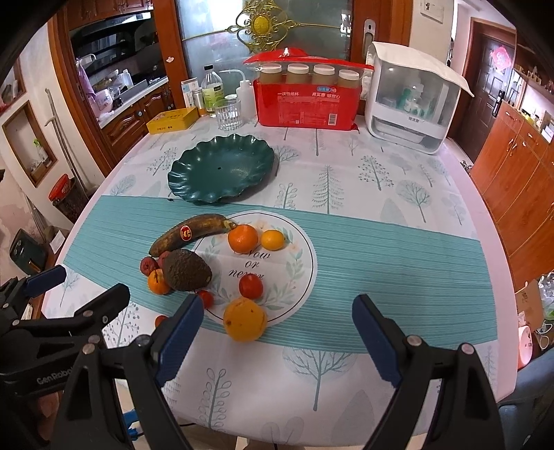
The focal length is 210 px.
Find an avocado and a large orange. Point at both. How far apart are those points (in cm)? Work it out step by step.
Avocado: pixel (185, 271), depth ≈ 26.8 cm
Large orange: pixel (243, 236), depth ≈ 31.1 cm
Difference in the image plane ≈ 8.8 cm
Depth difference = 31.1 - 26.8 = 4.3 cm
Total distance = √(difference in the image plane² + depth difference²) = √(8.8² + 4.3²) = 9.8 cm
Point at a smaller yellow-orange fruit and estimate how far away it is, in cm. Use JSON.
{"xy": [245, 321], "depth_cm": 23.1}
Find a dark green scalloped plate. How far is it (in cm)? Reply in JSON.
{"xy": [220, 168], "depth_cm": 45.2}
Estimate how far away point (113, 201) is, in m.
0.429
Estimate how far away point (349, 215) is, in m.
0.371
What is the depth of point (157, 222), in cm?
37.8
